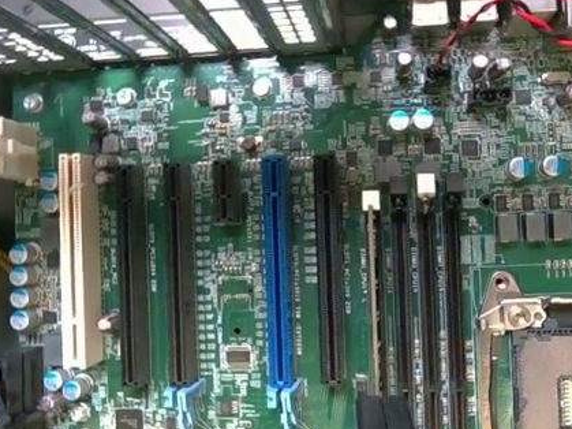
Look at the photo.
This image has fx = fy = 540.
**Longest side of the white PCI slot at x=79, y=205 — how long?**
My estimate is 8.5 centimeters.

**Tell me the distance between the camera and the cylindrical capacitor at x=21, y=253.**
The camera is 22.0 centimeters from the cylindrical capacitor at x=21, y=253.

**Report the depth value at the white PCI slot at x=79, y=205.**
Estimated at 21.2 centimeters.

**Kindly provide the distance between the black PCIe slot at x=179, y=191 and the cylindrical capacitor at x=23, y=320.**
The distance is about 8.4 centimeters.

